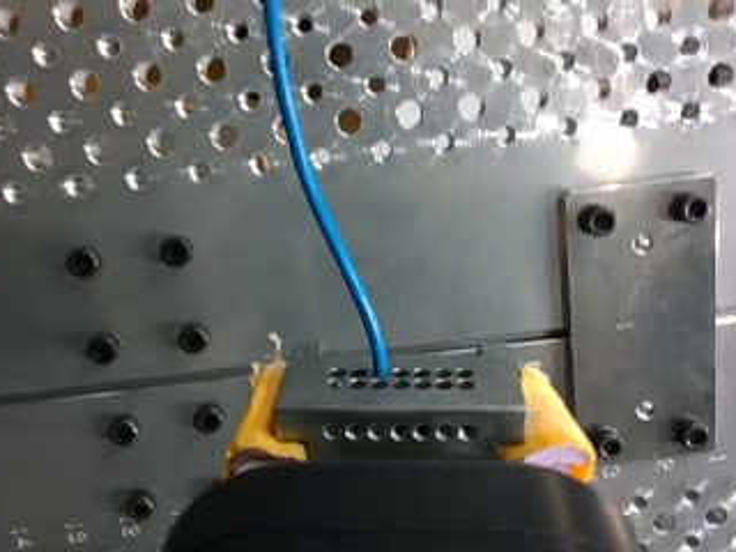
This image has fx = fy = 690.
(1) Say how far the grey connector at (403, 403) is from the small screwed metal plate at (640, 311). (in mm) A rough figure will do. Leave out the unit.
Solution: 155
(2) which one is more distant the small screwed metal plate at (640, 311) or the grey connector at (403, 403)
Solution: small screwed metal plate
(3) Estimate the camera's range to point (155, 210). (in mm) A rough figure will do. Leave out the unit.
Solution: 231
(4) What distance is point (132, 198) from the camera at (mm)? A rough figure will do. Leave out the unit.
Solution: 230
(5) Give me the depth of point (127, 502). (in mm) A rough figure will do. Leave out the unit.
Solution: 256
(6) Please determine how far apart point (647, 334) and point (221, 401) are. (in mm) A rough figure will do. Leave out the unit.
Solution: 151
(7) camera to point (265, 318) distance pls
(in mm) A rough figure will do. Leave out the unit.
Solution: 240
